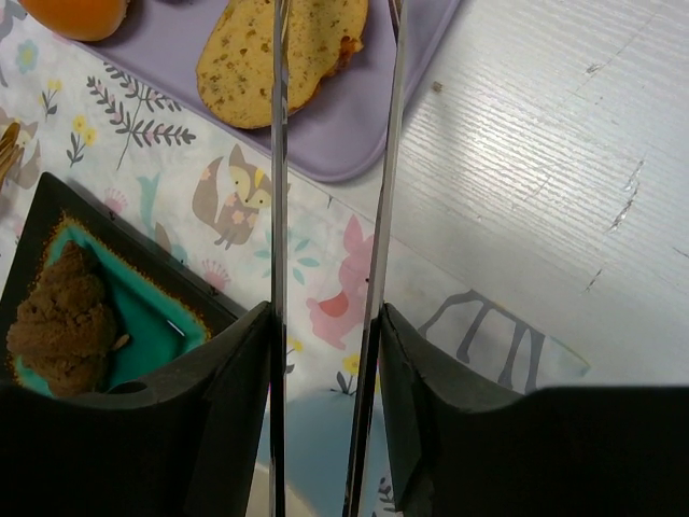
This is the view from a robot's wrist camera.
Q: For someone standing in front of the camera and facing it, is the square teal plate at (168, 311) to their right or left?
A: right
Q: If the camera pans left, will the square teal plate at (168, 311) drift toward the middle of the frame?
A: yes
